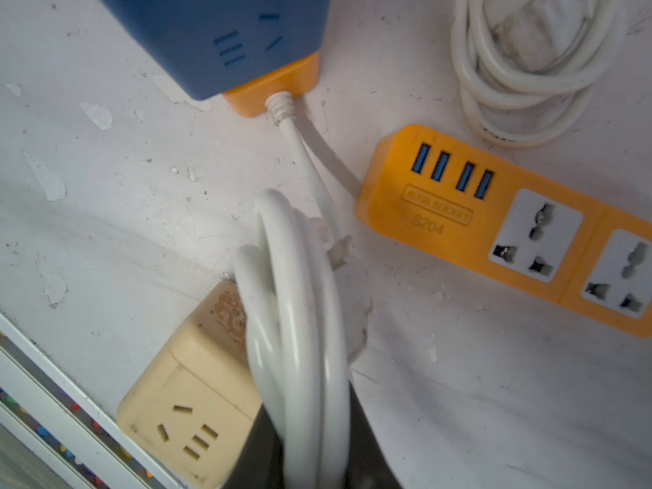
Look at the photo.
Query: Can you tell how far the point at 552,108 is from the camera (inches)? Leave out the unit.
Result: 6.0
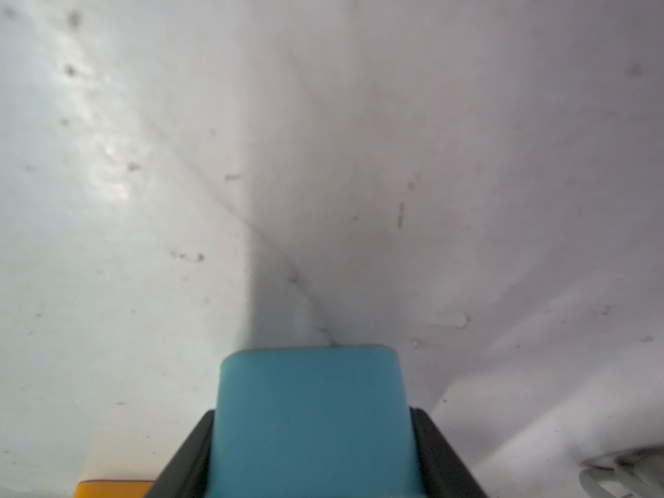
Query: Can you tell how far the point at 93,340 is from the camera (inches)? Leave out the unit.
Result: 3.1
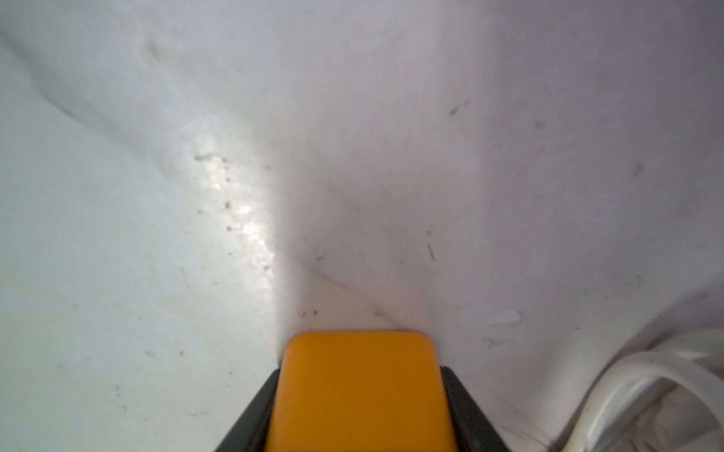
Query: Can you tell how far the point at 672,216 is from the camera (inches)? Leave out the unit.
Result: 2.8
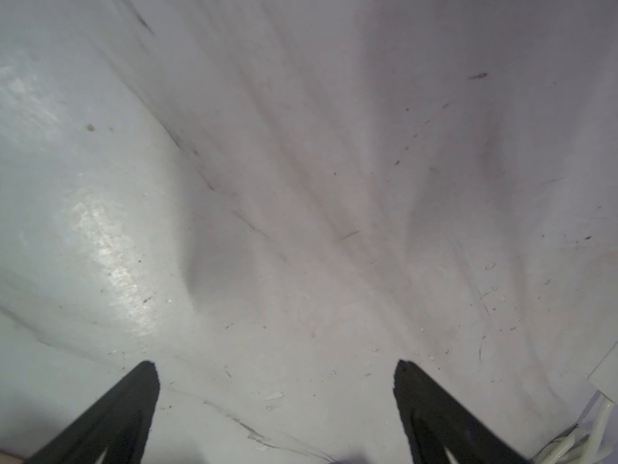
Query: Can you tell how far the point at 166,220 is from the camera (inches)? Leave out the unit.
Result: 3.6
